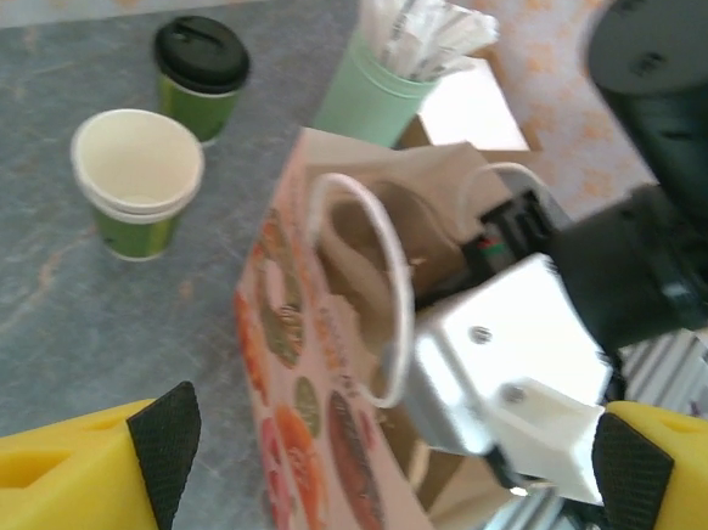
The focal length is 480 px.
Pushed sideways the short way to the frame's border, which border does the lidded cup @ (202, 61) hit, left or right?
left
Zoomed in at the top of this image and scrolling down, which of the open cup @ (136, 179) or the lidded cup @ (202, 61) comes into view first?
the lidded cup
